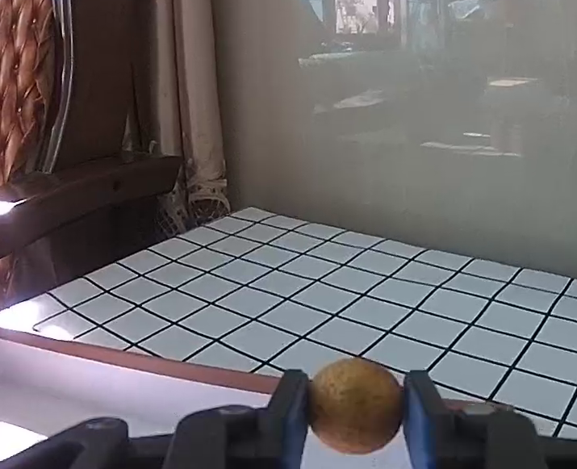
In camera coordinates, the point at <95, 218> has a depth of 25.2 inches.
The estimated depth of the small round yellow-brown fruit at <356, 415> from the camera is 4.8 inches.
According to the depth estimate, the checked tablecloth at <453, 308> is 17.4 inches from the camera.
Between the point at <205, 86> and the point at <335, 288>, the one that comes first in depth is the point at <335, 288>.
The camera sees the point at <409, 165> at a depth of 23.0 inches.
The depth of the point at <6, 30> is 26.5 inches.
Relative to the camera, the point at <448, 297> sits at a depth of 18.2 inches.
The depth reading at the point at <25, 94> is 24.9 inches.
